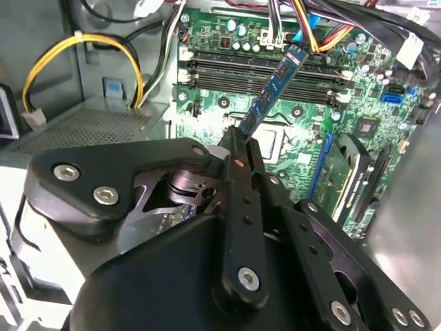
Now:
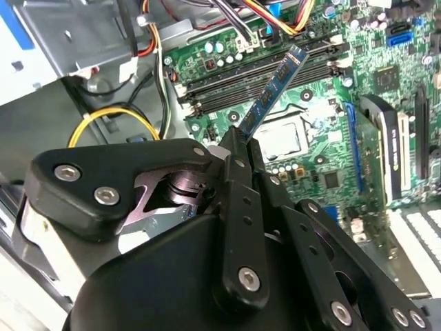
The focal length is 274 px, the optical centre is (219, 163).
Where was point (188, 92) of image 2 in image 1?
[192, 59]
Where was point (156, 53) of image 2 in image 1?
[177, 5]
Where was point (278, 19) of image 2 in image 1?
[311, 31]
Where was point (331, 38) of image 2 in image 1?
[343, 72]
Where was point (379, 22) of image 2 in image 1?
[384, 76]
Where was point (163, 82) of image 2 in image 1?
[170, 37]
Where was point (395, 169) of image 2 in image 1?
[347, 207]
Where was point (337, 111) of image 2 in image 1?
[317, 137]
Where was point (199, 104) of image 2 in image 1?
[197, 76]
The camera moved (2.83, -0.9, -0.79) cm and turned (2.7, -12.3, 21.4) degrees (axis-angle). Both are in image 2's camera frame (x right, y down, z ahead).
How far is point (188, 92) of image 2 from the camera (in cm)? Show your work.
Same point in image 1: (192, 59)
Lens distortion: small
Without the rotation = (192, 59) rotated by (-2.7, 12.3, -21.4) degrees = (217, 80)
Shift in x = 217 − 188 = 29 px
Pixels from centre = 217 − 219 = -2 px
Depth = (focal length × move right − pixels from centre × move ahead) / shift = (274 × 2.83 − (-2) × (-0.79)) / 29 = (775.42 − 1.58) / 29 = 773.84 / 29 = 26.7 cm
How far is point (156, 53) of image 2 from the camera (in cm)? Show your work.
Same point in image 1: (177, 5)
Lens distortion: small
Without the rotation = (177, 5) rotated by (-2.7, 12.3, -21.4) degrees = (186, 40)
Shift in x = 186 − 156 = 30 px
Pixels from centre = 186 − 219 = -33 px
Depth = (focal length × move right − pixels from centre × move ahead) / shift = (274 × 2.83 − (-33) × (-0.79)) / 30 = (775.42 − 26.07) / 30 = 749.35 / 30 = 25.0 cm
